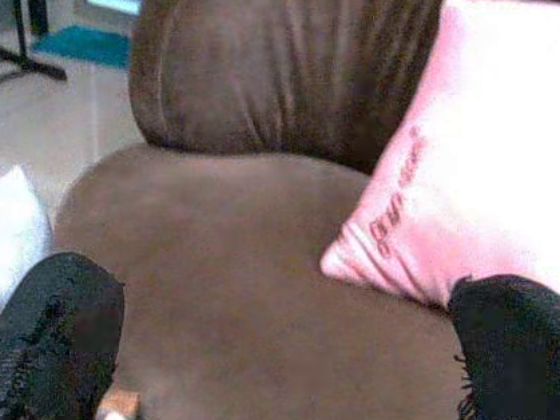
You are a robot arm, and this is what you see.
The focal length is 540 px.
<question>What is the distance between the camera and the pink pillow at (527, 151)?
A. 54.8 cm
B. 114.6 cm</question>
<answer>A</answer>
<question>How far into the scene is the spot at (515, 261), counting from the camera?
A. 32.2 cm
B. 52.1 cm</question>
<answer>B</answer>
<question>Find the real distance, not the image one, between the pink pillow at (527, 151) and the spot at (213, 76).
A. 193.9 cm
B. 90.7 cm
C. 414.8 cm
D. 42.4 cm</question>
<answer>D</answer>
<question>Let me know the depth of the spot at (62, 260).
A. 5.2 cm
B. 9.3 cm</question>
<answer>B</answer>
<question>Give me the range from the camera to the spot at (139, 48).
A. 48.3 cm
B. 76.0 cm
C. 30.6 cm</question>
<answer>B</answer>
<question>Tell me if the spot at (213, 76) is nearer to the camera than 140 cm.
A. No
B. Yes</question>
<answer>B</answer>
